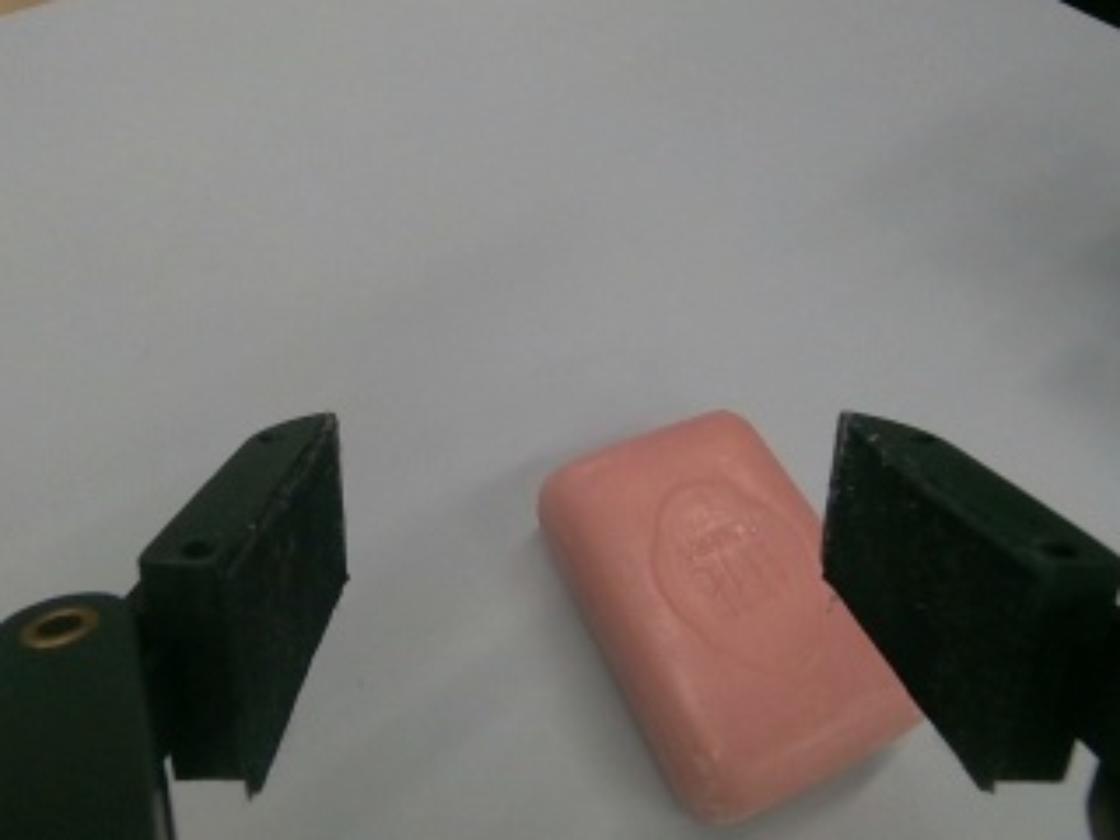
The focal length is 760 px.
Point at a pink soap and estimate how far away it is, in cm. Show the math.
Location: (764, 691)
Edge pixels: (632, 443), (810, 780)
Size in the image = sqrt((810 - 632)^2 + (780 - 443)^2) = 381 px
Real size ≈ 7.3 cm
Depth = focal length * real size / size in the image = 760 * 7.3 / 381 = 14.6 cm
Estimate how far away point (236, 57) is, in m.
0.29
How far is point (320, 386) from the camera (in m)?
0.21
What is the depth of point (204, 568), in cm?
6.7
